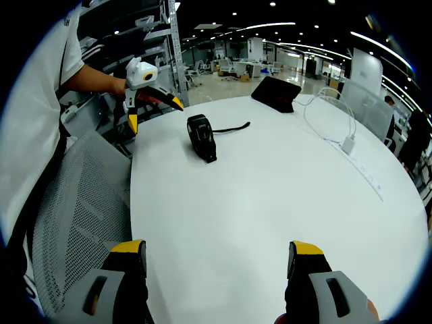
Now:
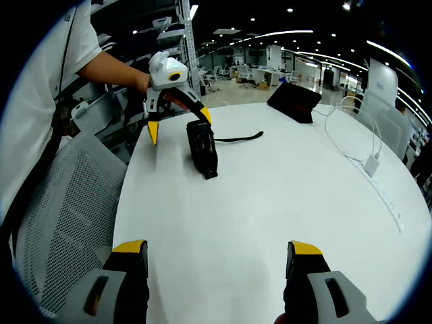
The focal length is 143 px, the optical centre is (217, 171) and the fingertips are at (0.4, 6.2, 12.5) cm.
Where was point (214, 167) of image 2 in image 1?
[214, 153]
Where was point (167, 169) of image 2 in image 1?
[170, 157]
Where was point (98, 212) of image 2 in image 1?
[110, 206]
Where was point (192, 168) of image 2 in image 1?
[193, 155]
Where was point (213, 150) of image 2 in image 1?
[212, 139]
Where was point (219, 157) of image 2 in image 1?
[216, 145]
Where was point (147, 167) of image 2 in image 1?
[152, 159]
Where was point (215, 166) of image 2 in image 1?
[214, 152]
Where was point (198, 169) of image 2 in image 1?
[200, 155]
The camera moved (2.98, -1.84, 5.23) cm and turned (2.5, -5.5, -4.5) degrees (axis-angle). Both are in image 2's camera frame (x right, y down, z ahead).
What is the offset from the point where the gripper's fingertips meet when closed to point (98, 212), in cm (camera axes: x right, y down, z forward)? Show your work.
In image 1: (110, 206)
Lens distortion: too large to triangulate
Depth ≈ 20.0 cm
Right of the camera ≈ -23.3 cm
Down from the camera ≈ 8.0 cm
From the fingertips = (right, down, depth) - fingertips = (-23.3, 8.0, 20.0) - (0.4, 6.2, 12.5) = (-23.7, 1.8, 7.5) cm
Between the fingers? no
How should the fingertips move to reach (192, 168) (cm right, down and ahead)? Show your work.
In image 1: (193, 155)
Lens distortion: small
Without the rotation = (193, 155) rotated by (-2.5, 5.5, 4.5) degrees = (208, 160)
Shift in x = 208 - 192 = 16 px
Pixels from centre = 208 - 217 = -9 px
Depth = (focal length * move right - pixels from centre * move ahead) / shift = (143 * 2.98 - (-9) * 5.23) / 16 = (426.14 - (-47.07)) / 16 = 473.21 / 16 = 29.6 cm
Right of the camera ≈ -5.4 cm
Down from the camera ≈ -0.7 cm
From the fingertips = (right, down, depth) - fingertips = (-5.4, -0.7, 29.6) - (0.4, 6.2, 12.5) = (-5.8, -6.9, 17.1) cm
Between the fingers? no
